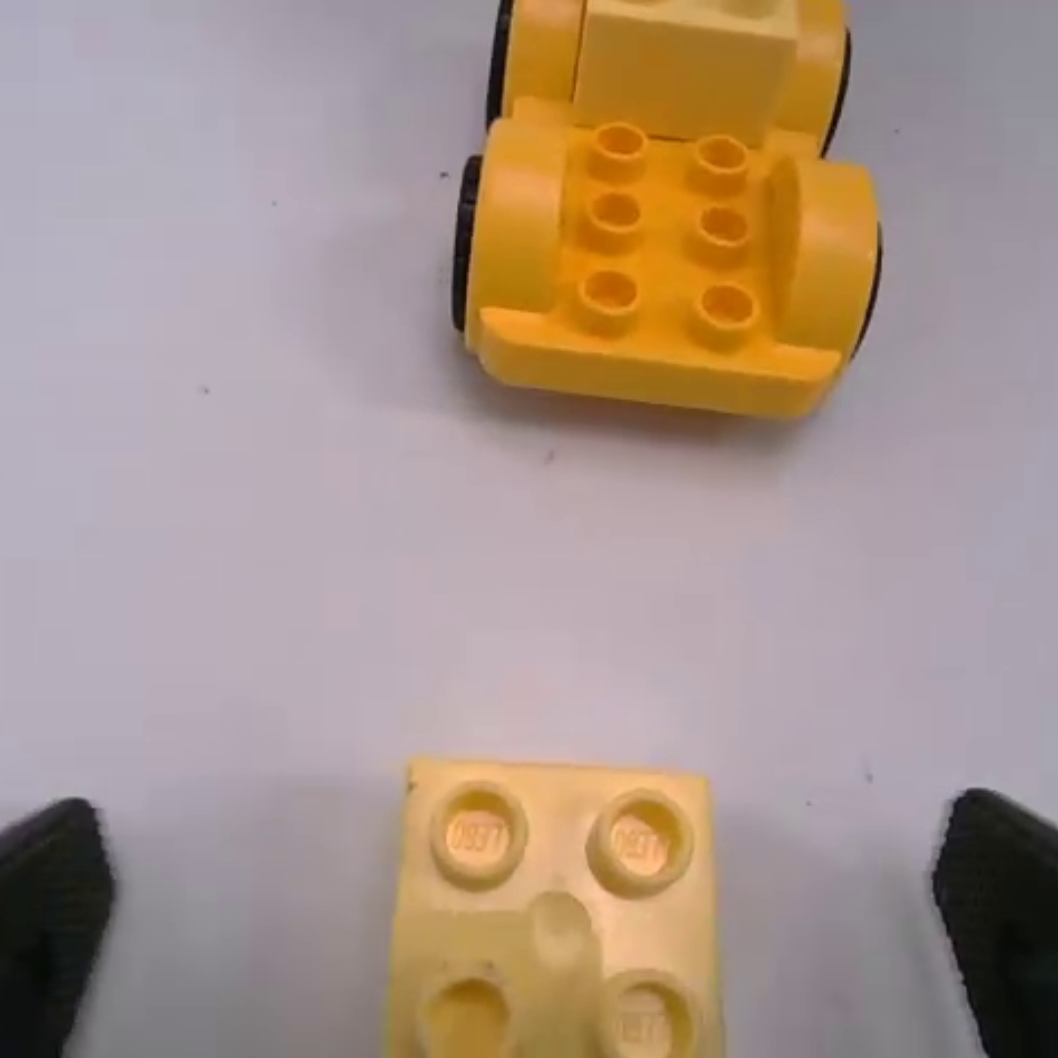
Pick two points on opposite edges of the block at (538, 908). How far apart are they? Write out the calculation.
Real size: about 3.1 cm
Opposite edges: (398, 908), (713, 908)
Size in the image = 713 - 398 = 315 px
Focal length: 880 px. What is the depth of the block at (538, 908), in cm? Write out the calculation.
Depth = focal length * real size / size in the image = 880 * 3.1 / 315 = 8.7 cm
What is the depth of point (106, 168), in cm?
15.8
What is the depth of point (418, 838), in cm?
8.8
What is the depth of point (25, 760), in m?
0.107
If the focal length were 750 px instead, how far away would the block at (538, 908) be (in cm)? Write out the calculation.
Depth = focal length * real size / size in the image = 750 * 3.1 / 315 = 7.4 cm
